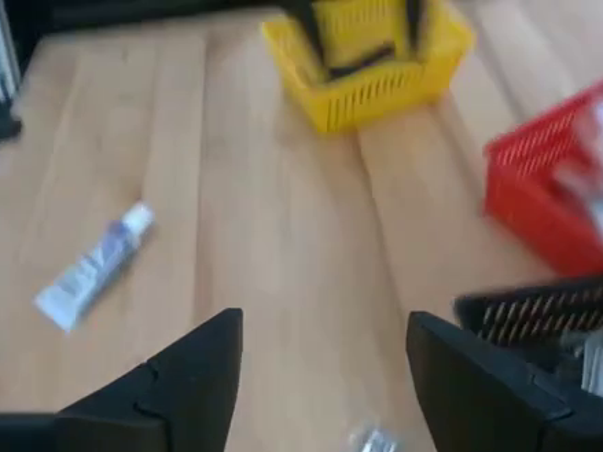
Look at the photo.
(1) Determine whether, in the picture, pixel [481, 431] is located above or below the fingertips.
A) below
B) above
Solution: A
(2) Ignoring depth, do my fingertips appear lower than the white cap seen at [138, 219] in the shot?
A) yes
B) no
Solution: A
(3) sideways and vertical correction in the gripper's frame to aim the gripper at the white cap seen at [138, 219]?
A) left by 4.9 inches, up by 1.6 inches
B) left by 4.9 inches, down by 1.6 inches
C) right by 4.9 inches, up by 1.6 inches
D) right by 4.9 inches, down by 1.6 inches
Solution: B
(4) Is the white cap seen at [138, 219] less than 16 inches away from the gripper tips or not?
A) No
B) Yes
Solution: B
